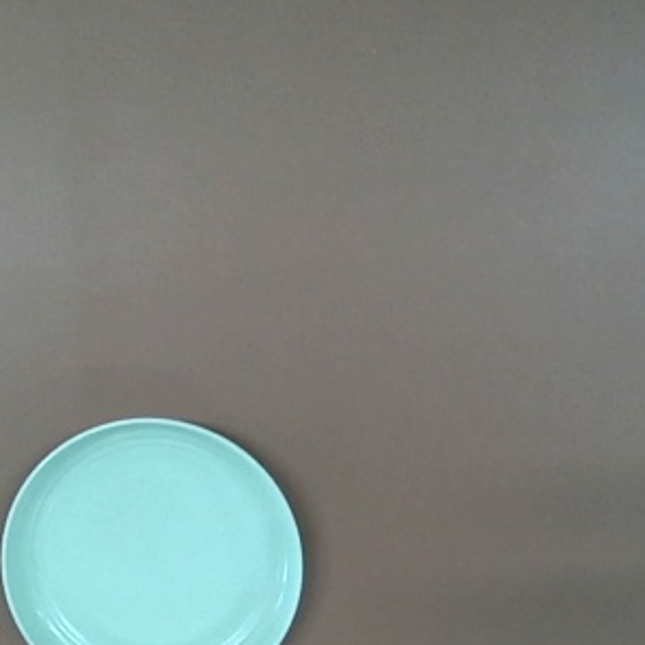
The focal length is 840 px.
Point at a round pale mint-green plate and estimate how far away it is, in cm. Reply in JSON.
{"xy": [149, 555], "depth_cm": 56.6}
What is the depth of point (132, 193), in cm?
53.5
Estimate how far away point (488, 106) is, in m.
0.518
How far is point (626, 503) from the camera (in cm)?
55.1
